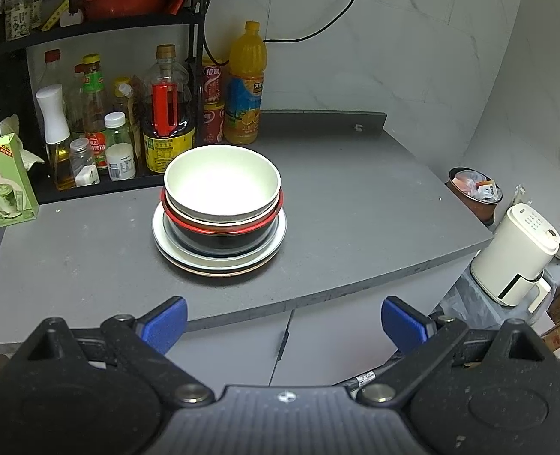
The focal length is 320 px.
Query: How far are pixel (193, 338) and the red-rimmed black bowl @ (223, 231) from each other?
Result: The red-rimmed black bowl @ (223, 231) lies at a distance from pixel (193, 338) of about 17.4 centimetres.
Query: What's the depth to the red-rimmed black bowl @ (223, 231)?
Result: The red-rimmed black bowl @ (223, 231) appears at a camera distance of 36.4 centimetres.
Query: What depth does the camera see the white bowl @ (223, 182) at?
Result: The white bowl @ (223, 182) sits 43.1 centimetres from the camera.
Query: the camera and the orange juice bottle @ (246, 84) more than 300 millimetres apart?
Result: Yes.
